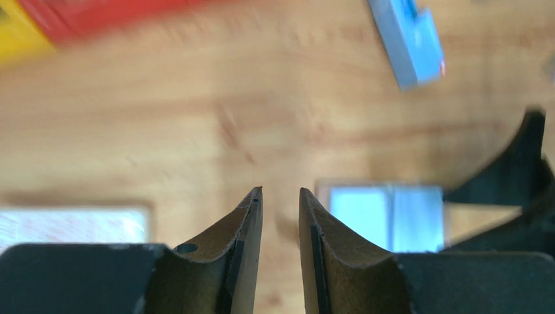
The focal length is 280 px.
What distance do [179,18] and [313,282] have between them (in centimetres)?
26.6

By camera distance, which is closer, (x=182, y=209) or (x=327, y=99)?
(x=182, y=209)

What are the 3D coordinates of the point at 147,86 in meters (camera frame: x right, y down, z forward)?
(-0.121, -0.066, 0.252)

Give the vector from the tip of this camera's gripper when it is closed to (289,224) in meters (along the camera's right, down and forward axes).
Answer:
(0.008, 0.046, 0.131)

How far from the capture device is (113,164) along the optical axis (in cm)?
24.6

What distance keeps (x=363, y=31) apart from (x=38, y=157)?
12.82 inches

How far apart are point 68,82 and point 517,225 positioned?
367 millimetres

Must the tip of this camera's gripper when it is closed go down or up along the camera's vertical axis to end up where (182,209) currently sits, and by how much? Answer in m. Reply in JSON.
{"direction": "down", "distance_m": 0.028}

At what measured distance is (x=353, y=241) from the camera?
82 mm

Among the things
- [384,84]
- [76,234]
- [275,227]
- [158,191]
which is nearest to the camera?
[76,234]

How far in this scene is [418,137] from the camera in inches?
12.30

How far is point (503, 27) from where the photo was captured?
0.338 metres

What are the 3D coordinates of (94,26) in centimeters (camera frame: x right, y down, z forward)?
(-14.7, -10.4, 21.8)

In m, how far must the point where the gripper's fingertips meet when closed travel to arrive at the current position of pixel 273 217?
0.134

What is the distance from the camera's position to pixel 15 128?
0.230m

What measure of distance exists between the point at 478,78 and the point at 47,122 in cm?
44.5

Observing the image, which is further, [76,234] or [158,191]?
[158,191]

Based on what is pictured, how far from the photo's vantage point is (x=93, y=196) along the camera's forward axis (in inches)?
9.55

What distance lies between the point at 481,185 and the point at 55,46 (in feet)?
1.310

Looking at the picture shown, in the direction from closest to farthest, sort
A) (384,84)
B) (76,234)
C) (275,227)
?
(76,234)
(275,227)
(384,84)

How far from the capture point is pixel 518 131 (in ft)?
0.858

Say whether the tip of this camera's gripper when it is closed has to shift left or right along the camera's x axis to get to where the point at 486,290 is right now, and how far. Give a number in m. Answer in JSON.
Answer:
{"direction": "right", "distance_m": 0.023}

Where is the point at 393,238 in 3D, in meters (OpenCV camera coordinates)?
(0.117, 0.083, 0.298)

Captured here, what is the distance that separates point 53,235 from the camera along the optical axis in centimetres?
21.1

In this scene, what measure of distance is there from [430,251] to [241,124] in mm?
246

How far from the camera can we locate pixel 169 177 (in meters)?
0.256
